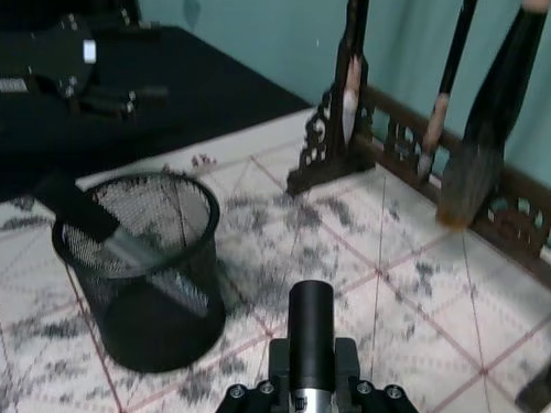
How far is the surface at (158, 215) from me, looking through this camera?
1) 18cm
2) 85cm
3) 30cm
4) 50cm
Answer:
3
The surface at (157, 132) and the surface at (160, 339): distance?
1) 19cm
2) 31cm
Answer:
2
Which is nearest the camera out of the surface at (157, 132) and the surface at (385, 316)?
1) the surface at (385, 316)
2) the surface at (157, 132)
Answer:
1
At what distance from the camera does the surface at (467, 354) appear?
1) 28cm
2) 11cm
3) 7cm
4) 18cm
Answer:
1
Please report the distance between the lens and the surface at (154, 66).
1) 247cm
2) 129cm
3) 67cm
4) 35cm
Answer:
3
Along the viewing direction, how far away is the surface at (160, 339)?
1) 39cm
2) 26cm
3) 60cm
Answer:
2
